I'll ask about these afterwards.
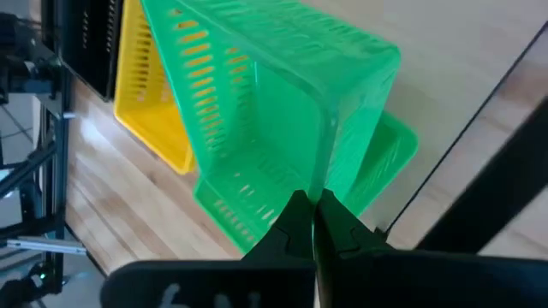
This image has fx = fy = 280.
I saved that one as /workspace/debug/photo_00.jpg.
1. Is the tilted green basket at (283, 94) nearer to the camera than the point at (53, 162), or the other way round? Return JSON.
{"value": "tilted green basket at (283, 94)"}
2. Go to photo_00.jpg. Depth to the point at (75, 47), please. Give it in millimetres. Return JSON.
{"value_mm": 305}
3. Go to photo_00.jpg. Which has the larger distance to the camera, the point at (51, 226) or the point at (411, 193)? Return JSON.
{"value": "point at (51, 226)"}
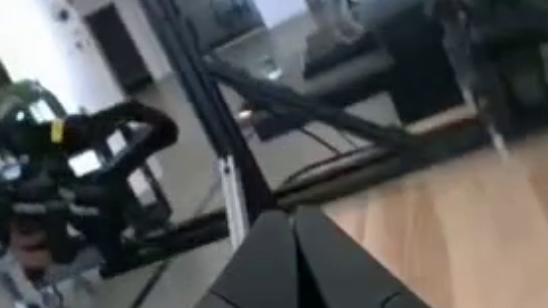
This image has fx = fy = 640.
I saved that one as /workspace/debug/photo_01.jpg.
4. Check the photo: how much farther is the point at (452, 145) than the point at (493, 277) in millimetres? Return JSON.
{"value_mm": 259}
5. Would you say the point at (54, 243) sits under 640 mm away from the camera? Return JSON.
{"value": false}
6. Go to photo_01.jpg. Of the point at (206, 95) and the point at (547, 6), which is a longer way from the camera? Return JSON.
{"value": "point at (206, 95)"}
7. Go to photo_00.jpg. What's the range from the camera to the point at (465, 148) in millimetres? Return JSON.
{"value_mm": 208}
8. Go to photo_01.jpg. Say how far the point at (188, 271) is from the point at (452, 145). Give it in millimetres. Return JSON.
{"value_mm": 2731}
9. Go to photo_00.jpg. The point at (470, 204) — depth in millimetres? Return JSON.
{"value_mm": 213}
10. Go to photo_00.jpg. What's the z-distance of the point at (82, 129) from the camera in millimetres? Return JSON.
{"value_mm": 561}
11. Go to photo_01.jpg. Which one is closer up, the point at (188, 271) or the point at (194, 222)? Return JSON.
{"value": "point at (194, 222)"}
